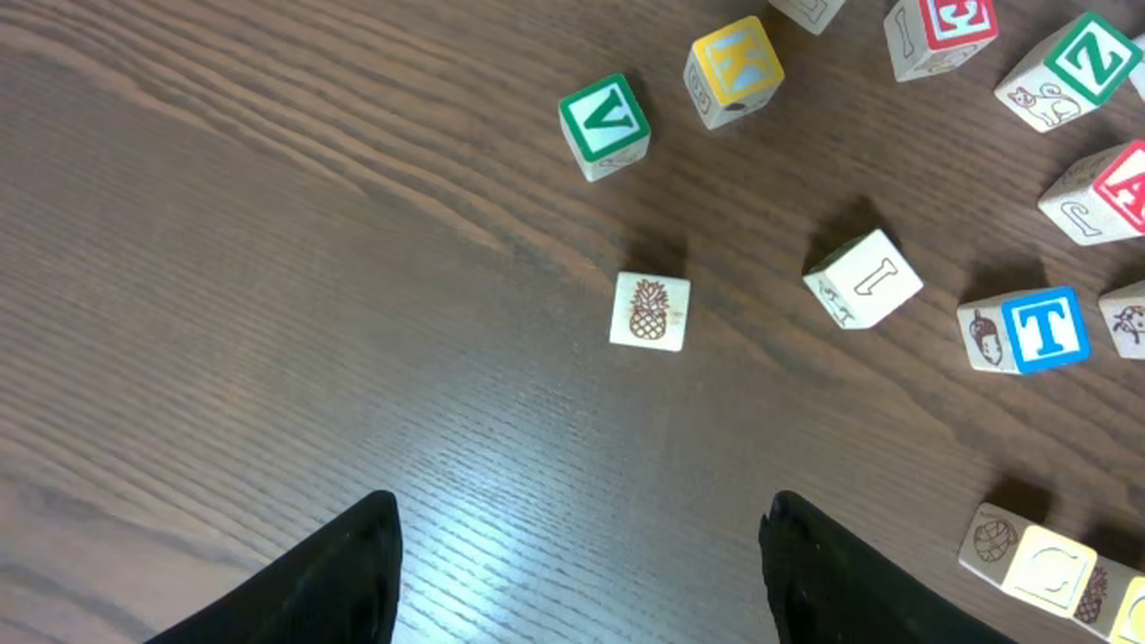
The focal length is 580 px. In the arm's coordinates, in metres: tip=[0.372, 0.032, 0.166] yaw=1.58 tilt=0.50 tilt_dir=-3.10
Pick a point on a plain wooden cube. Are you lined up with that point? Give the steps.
Plain wooden cube: at (865, 279)
Where the gripper would land: (580, 414)
Offset right in the image ≈ 0.116 m
Offset up in the image ≈ 0.058 m
Image right, in the arm's axes = (cos(yaw), sin(yaw)) = (cos(1.58), sin(1.58)) = (-0.009, 1.000)
Image up, in the arm's axes = (-sin(yaw), cos(yaw)) = (-1.000, -0.009)
Move = offset right × image right + offset up × image up = 0.116 × (-0.009, 1.000) + 0.058 × (-1.000, -0.009) = (-0.059, 0.115) m
Goal = tip + move = (0.372, 0.032) + (-0.059, 0.115) = (0.313, 0.147) m
Length of the move = √((-0.059)² + 0.115²) = 0.129 m
Lined up (within 0.02 m)? 0.129 ≥ 0.02, so no
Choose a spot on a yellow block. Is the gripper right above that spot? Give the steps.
Yellow block: at (734, 50)
Where the gripper would land: (580, 414)
Offset right in the image ≈ 0.062 m
Offset up in the image ≈ 0.153 m
Image right, in the arm's axes = (cos(yaw), sin(yaw)) = (cos(1.58), sin(1.58)) = (-0.009, 1.000)
Image up, in the arm's axes = (-sin(yaw), cos(yaw)) = (-1.000, -0.009)
Move = offset right × image right + offset up × image up = 0.062 × (-0.009, 1.000) + 0.153 × (-1.000, -0.009) = (-0.154, 0.061) m
Goal = tip + move = (0.372, 0.032) + (-0.154, 0.061) = (0.218, 0.093) m
Length of the move = √((-0.154)² + 0.061²) = 0.166 m
Lined up (within 0.02 m)? 0.166 ≥ 0.02, so no
